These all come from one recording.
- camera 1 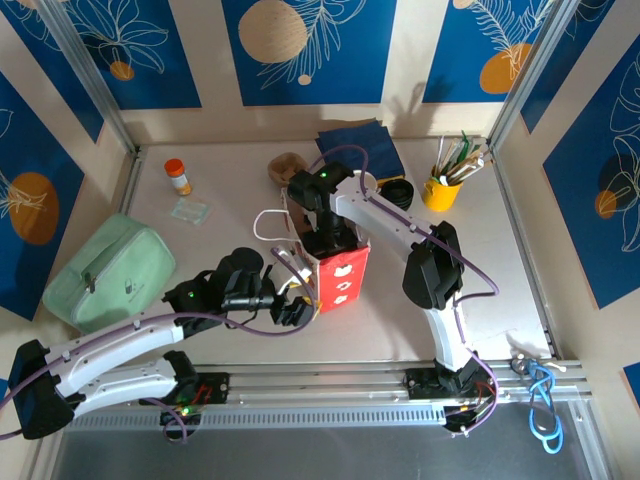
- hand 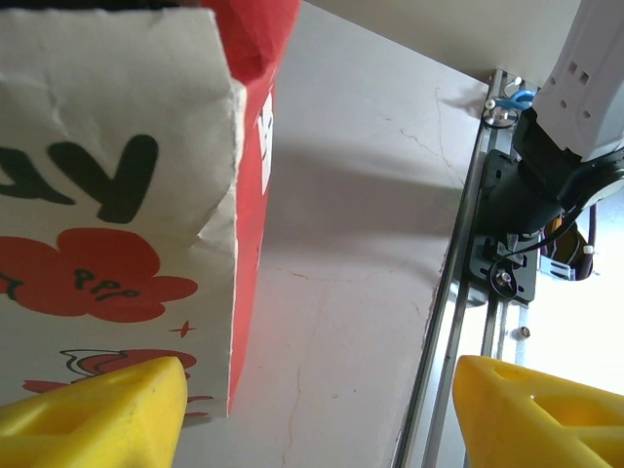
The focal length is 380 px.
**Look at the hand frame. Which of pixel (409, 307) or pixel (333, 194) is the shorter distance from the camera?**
pixel (409, 307)

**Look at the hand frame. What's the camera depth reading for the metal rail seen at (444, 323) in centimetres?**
~33.4 cm

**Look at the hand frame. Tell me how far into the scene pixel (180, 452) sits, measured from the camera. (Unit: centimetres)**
~24.0 cm

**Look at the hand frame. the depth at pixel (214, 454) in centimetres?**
~24.4 cm

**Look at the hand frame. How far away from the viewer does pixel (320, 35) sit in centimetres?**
~54.0 cm

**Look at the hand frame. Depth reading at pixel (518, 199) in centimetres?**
~36.2 cm

